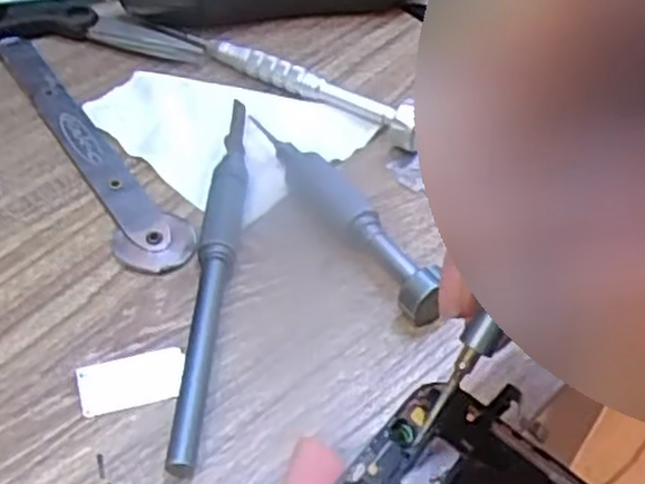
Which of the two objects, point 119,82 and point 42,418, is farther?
point 119,82

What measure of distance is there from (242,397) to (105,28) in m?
0.189

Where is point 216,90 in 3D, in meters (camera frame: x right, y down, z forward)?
(-0.042, -0.060, 0.333)

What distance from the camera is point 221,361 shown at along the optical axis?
254 mm

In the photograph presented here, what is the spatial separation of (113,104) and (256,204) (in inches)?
3.22

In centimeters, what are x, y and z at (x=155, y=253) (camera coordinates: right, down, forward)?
(-5.5, 0.4, 27.9)

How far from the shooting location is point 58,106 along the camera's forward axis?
0.327 metres

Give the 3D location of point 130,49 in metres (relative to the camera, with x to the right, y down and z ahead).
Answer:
(-0.081, -0.081, 0.353)

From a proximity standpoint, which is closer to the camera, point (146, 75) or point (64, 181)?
point (64, 181)

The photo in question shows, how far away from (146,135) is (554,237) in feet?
1.512

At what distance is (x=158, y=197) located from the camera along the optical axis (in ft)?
0.983

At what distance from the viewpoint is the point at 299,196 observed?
295mm

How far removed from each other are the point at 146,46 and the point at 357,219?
0.441ft

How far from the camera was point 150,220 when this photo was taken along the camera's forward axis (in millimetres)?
288

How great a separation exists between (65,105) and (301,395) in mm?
158

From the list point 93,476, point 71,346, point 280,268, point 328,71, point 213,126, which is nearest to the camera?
point 93,476

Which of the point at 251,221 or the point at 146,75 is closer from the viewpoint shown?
the point at 251,221

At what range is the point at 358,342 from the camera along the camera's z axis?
0.263 metres

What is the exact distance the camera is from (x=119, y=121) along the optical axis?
0.322 m

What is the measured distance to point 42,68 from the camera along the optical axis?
1.126 feet

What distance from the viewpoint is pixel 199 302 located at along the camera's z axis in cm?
26.1

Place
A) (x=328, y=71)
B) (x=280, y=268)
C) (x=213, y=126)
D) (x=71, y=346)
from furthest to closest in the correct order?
(x=328, y=71) > (x=213, y=126) > (x=280, y=268) > (x=71, y=346)

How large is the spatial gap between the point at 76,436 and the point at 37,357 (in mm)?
30
